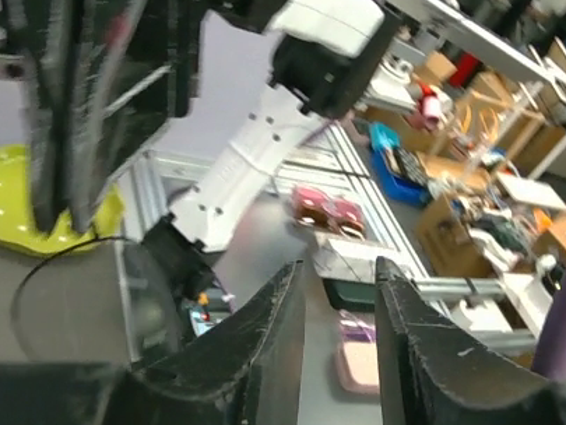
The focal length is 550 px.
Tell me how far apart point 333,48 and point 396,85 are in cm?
113.0

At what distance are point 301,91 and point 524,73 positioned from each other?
62.7 cm

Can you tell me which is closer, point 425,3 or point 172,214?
point 172,214

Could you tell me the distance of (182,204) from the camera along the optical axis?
24.26 inches

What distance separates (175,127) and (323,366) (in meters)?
0.455

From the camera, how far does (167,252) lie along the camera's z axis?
635 millimetres

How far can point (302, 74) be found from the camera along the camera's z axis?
55.0cm

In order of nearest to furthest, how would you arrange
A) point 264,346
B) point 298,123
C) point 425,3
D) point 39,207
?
point 264,346 < point 39,207 < point 298,123 < point 425,3

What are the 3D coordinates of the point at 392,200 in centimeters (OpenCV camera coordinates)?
(59.6, -6.5, 294.2)

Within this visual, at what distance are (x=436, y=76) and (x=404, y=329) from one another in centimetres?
346.3

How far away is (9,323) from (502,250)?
2.102m

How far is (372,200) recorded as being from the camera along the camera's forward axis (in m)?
1.161

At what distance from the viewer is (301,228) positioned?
0.966 metres

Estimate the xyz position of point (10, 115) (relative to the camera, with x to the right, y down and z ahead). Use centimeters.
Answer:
(-38.3, -13.8, 80.2)

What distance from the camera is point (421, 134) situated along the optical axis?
3.208 m

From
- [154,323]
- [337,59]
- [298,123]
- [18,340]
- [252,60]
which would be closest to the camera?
[337,59]

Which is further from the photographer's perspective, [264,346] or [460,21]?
[460,21]

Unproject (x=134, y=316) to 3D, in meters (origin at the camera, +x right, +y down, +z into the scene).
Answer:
(-0.181, 0.128, 0.694)

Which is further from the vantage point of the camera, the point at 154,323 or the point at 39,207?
the point at 154,323

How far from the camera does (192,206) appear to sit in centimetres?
61.9

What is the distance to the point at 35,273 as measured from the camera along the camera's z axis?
0.680 metres

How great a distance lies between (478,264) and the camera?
7.492ft

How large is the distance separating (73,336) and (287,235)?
0.403 metres
